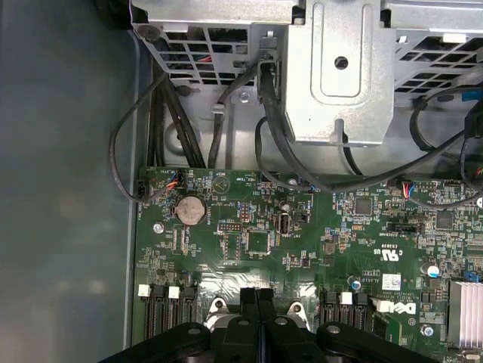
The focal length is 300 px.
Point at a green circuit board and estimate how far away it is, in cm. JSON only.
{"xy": [264, 234], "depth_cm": 21.5}
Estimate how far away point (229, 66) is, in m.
0.19
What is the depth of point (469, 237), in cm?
21.1
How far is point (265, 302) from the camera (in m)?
0.14
